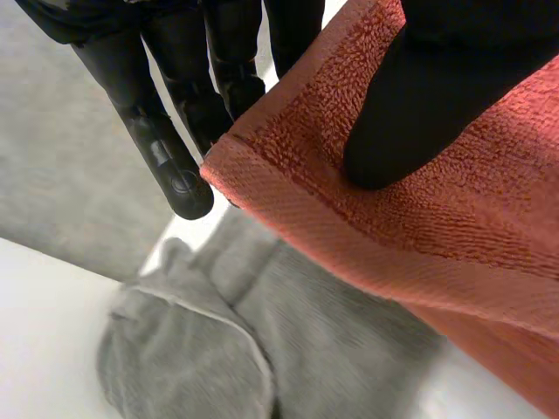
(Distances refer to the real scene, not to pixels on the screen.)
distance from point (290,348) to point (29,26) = 23.3 inches
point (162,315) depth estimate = 13.0 inches
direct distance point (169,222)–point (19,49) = 13.8 inches
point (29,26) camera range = 19.6 inches
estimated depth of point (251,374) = 8.8 inches
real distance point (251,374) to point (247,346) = 0.8 inches
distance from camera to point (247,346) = 9.4 inches
